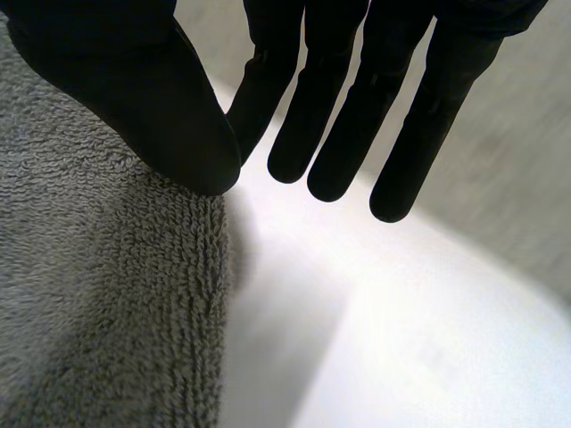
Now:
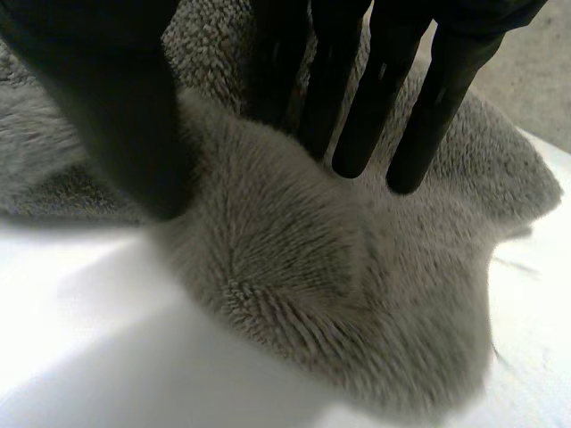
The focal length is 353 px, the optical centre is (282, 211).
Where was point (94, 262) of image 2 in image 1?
out of view
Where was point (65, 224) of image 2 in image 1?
out of view
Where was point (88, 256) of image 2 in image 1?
out of view
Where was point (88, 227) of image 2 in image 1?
out of view
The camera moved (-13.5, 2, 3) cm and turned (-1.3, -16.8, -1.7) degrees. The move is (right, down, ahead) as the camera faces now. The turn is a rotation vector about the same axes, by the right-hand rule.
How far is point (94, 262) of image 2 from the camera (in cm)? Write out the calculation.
Match in image 1: out of view, so can't triangulate
Depth ≈ 12.9 cm
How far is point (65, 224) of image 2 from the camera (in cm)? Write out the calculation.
Match in image 1: out of view, so can't triangulate
Depth ≈ 13.4 cm
